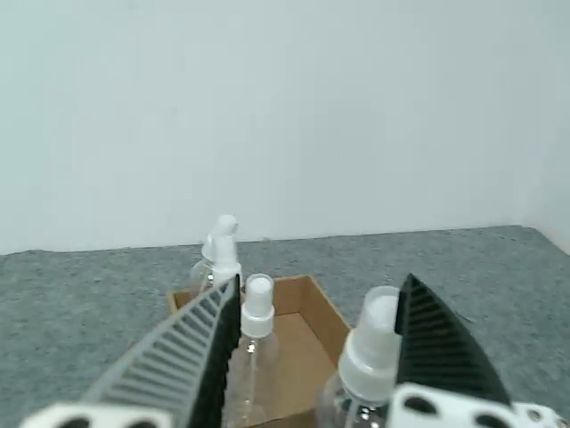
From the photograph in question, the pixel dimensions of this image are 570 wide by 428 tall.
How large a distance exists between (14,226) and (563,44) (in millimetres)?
826

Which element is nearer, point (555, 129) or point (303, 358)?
point (303, 358)

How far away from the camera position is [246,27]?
47.0 centimetres

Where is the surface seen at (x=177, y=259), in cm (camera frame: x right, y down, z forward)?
(-13.4, 6.3, 55.2)

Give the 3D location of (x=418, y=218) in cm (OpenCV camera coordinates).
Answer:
(25.3, 0.9, 72.4)

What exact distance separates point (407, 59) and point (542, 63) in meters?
0.24

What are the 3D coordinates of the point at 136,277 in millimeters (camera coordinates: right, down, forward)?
(-175, 81, 510)

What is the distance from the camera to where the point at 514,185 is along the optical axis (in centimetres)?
75.6

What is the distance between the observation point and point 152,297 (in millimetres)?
486

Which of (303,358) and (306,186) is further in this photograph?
(306,186)

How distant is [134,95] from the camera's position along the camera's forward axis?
47.5cm

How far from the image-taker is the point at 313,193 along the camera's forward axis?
2.086 ft

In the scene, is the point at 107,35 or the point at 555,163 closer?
the point at 107,35

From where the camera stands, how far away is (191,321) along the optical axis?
10.1cm

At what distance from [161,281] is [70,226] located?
0.15 m

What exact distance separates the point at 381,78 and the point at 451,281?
0.31m

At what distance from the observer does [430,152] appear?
657 mm

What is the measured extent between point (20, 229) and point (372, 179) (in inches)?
19.94

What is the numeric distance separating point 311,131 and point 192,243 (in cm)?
24.1

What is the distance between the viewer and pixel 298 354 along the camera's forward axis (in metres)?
0.44

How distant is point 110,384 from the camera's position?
0.08 m
